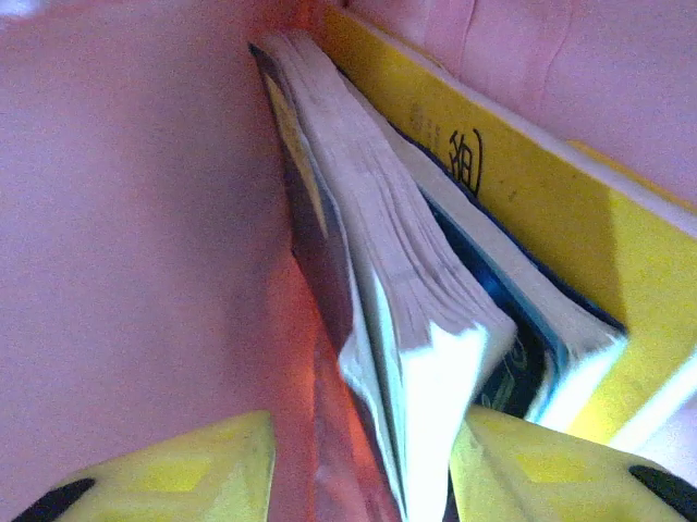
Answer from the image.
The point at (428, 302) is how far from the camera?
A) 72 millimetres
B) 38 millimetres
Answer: A
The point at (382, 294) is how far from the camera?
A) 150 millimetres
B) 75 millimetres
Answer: B
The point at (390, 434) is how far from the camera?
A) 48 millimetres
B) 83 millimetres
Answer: B
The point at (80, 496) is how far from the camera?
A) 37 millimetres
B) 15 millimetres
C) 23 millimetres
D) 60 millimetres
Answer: D
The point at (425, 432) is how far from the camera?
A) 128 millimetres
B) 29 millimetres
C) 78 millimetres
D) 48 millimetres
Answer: C
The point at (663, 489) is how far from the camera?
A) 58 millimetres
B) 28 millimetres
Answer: A
